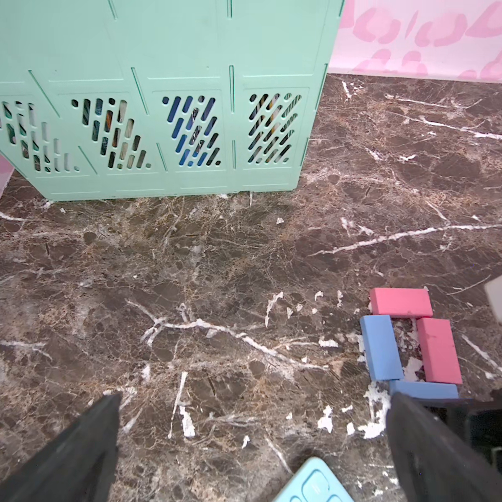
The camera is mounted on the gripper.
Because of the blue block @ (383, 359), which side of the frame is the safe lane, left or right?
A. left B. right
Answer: A
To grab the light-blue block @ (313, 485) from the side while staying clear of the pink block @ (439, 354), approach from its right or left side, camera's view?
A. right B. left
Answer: B
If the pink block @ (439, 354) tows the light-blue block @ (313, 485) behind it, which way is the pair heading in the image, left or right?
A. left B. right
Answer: B
